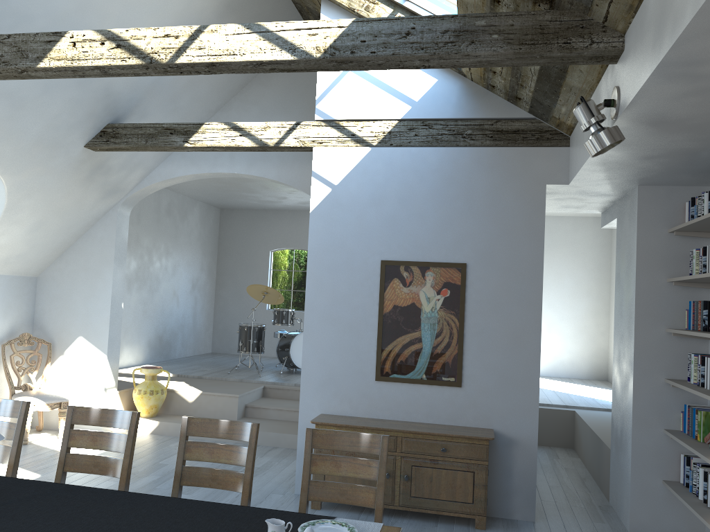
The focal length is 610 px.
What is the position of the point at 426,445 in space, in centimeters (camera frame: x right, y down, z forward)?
(56, 142, 487)

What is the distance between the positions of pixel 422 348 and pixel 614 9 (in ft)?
10.0

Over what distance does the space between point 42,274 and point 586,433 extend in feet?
21.8

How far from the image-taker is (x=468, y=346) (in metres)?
5.18

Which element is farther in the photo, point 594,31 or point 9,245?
point 9,245

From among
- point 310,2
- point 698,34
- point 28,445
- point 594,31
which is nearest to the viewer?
point 698,34

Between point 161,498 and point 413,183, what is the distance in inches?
133

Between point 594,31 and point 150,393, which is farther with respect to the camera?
point 150,393

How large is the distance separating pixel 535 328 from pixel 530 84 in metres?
1.94

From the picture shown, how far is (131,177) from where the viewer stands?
7083 mm

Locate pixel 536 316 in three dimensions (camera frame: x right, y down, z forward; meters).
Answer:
(1.50, 0.42, 5.09)

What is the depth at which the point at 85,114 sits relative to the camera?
18.7 feet

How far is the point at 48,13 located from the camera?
14.9 ft

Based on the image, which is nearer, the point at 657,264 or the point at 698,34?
the point at 698,34

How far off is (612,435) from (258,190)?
21.9 ft

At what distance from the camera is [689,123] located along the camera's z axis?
332 cm

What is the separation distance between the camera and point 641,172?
4.54m

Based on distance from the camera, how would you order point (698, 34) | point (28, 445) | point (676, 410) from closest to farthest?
point (698, 34) < point (676, 410) < point (28, 445)

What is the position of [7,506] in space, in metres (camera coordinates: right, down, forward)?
(-1.53, 1.06, 2.71)

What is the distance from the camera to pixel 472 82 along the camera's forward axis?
5.32m

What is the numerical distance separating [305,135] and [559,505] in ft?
13.2

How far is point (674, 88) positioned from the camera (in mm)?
2816

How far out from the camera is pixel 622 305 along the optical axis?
211 inches
